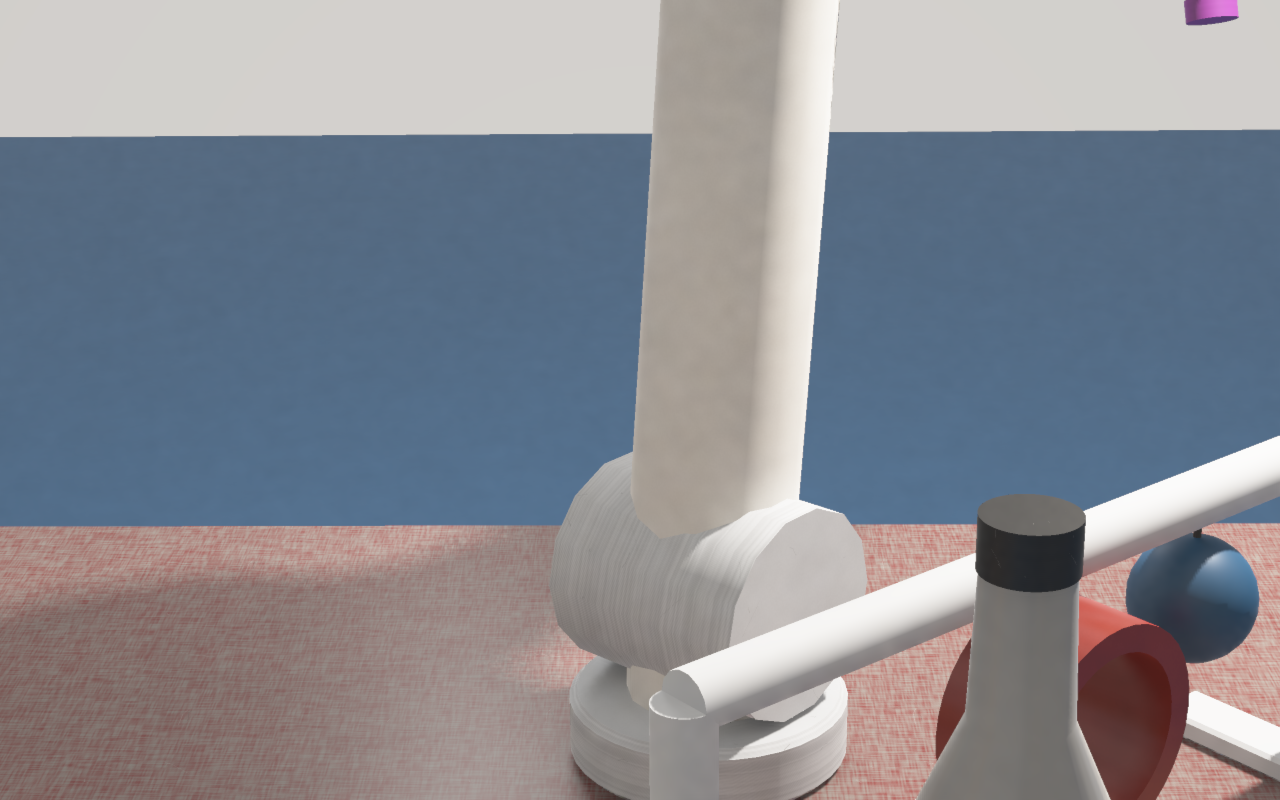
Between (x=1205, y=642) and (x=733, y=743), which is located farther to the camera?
(x=733, y=743)

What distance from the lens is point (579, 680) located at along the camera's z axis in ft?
3.649

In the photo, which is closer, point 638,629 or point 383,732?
point 638,629

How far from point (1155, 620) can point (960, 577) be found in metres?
0.139

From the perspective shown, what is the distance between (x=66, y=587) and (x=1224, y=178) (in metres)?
3.831

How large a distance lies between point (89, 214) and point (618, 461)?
12.038 ft

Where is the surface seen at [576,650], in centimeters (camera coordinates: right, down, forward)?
(-3.5, 13.6, 122.2)

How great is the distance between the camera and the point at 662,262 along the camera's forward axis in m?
1.022

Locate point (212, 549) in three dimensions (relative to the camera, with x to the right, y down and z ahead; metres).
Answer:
(-0.258, 0.090, 1.354)

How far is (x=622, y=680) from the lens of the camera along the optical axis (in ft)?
3.648

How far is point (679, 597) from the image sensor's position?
3.388ft

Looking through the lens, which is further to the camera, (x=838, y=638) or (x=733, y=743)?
(x=733, y=743)

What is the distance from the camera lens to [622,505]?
42.13 inches

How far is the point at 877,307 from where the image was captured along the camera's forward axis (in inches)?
155.01

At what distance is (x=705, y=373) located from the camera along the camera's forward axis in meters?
1.019

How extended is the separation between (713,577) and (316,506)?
2148 millimetres

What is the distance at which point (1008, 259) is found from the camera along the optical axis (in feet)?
13.796
